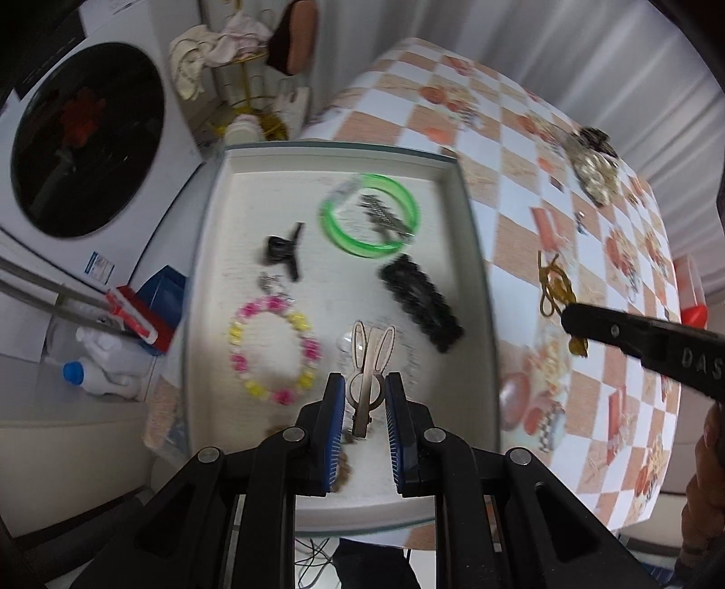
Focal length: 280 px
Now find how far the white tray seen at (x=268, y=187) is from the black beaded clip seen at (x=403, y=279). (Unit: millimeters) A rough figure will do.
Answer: roughly 144 mm
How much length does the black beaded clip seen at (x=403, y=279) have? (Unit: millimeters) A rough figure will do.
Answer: Roughly 79 mm at its longest.
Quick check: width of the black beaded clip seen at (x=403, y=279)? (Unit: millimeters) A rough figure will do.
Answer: Just about 30 mm.
